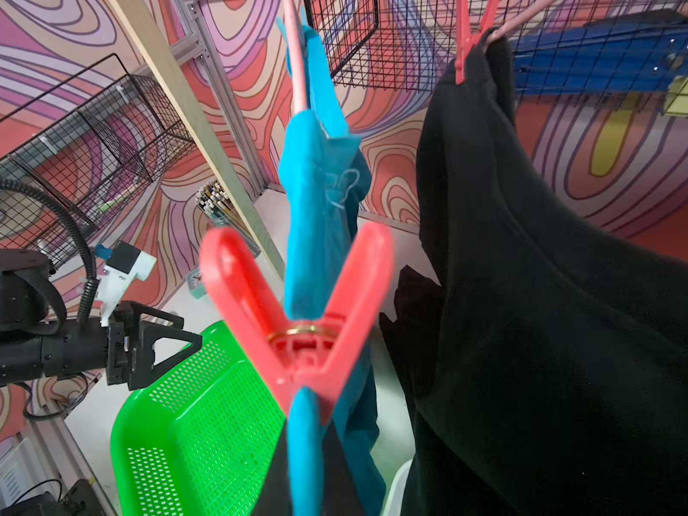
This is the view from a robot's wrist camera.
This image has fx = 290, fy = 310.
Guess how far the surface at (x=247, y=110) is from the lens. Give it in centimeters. 72.6cm
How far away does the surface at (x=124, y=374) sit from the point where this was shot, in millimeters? 296mm
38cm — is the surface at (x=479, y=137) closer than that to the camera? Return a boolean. true
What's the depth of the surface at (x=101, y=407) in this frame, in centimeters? 53.7cm
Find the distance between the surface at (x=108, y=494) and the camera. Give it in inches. 17.6in
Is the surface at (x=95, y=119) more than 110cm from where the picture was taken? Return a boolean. false
